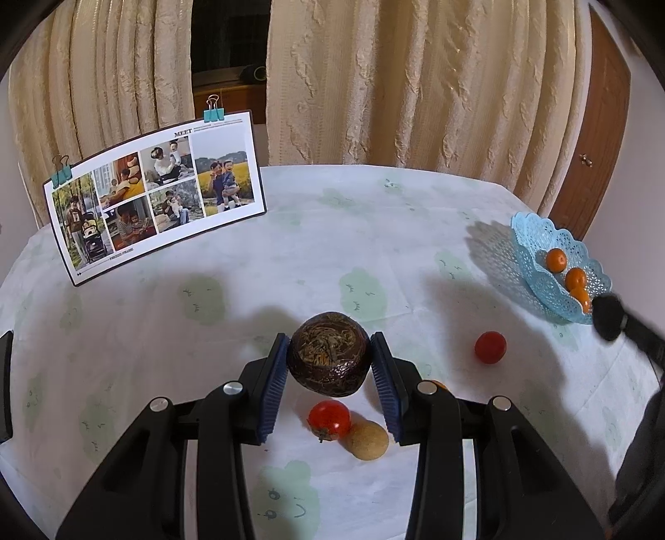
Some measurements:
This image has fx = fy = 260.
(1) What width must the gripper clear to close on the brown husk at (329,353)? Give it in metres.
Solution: That'd be about 0.037 metres.
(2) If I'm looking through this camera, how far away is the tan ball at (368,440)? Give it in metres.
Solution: Looks like 0.128 metres.
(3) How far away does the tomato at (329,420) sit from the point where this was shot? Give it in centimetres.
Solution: 13.5 centimetres.
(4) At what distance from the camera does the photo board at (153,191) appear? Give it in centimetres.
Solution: It's roughly 23.8 centimetres from the lens.
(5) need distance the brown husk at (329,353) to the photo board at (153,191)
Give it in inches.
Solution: Around 11.0 inches.
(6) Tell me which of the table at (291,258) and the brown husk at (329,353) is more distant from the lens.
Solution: The table, it's more distant.
